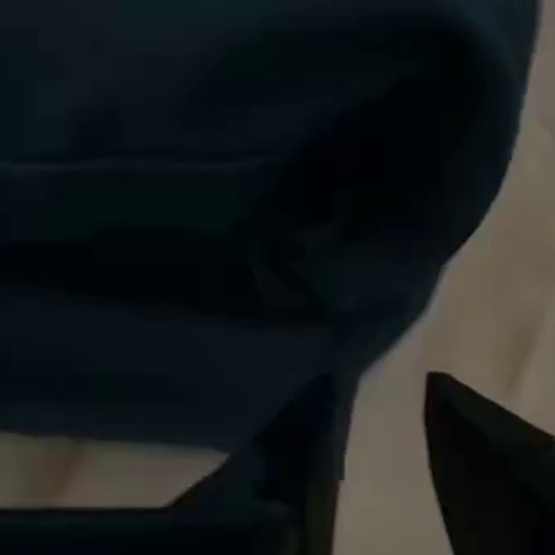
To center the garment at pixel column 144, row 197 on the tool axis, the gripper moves 66 mm to the left and 31 mm up.
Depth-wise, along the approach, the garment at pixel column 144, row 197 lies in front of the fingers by 61 mm.
